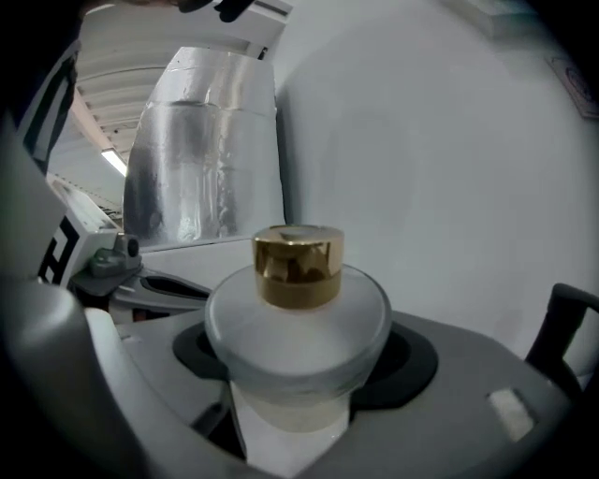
point (343, 185) camera depth: 10.9 in
range to point (199, 159): 9.5 in
depth at point (348, 181): 10.5 in
depth to point (369, 190): 9.3 in
sensor-to-point (360, 126) distance: 8.9 in
distant one of point (362, 244), point (267, 170): Point (267, 170)
